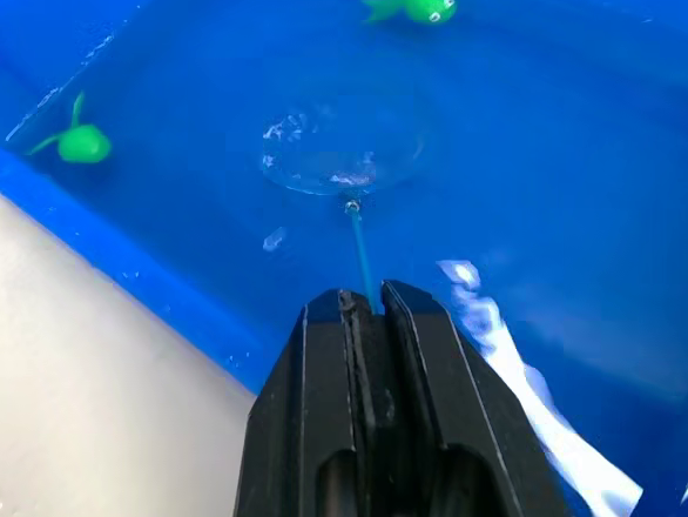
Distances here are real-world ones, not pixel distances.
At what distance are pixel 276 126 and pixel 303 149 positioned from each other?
0.053 ft

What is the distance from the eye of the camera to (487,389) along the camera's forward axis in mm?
62

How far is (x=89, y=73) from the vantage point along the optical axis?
19.4 cm

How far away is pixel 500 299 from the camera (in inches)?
5.53

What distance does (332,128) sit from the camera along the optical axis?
171 millimetres

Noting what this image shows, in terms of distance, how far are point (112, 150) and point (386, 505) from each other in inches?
6.78

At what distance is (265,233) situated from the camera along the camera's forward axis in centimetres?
15.9

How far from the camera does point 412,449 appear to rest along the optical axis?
6.0 centimetres

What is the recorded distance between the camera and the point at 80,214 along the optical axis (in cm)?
12.3

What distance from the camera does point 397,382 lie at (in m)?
0.066

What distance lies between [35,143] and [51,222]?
90 millimetres

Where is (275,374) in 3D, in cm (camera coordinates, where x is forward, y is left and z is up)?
(6.6, 1.0, -1.7)

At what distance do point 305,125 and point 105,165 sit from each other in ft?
0.269

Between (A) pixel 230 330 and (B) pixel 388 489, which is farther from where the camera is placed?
(A) pixel 230 330

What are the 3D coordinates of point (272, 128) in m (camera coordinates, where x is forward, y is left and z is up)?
(0.175, 0.027, 0.049)

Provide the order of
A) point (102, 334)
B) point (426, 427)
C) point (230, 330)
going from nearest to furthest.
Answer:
point (426, 427) → point (230, 330) → point (102, 334)

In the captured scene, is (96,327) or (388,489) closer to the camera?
(388,489)
